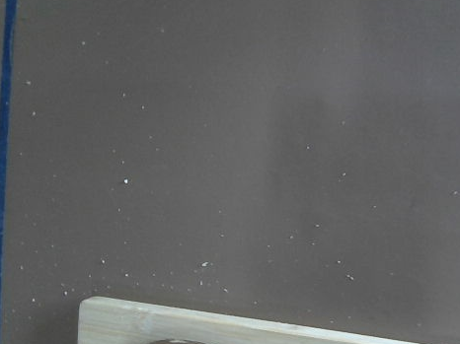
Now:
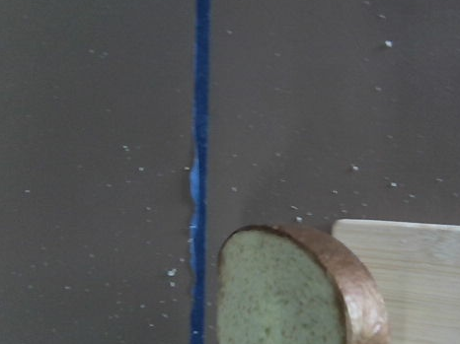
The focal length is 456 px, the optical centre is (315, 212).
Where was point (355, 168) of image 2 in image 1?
[102, 260]
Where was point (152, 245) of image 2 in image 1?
out of view
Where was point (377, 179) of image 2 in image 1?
[115, 270]
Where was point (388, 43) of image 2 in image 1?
[123, 179]
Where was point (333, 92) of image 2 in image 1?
[88, 206]
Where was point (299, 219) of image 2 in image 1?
[65, 292]
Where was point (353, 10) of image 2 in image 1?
[101, 152]
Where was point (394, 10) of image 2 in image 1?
[127, 157]
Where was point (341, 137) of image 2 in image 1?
[93, 238]
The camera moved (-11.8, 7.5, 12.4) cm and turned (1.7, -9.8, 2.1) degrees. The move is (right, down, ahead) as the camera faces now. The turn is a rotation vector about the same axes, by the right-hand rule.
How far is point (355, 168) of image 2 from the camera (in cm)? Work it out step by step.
In image 1: (102, 260)
Lens distortion: small
Corrected for the turn = (102, 260) rotated by (-1.7, 9.8, -2.1) degrees = (192, 276)
Shift in x = 192 - 355 = -163 px
Pixels from centre = 192 - 315 = -123 px
Depth = (focal length · move right - pixels from centre · move ahead) / shift = (456 · (-11.8) - (-123) · 12.4) / (-163) = (-5380.8 - (-1525.2)) / (-163) = -3855.6 / (-163) = 23.7 cm
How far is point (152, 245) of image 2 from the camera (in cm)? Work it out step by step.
In image 1: out of view, so can't triangulate
Depth by eye ≈ 28.8 cm
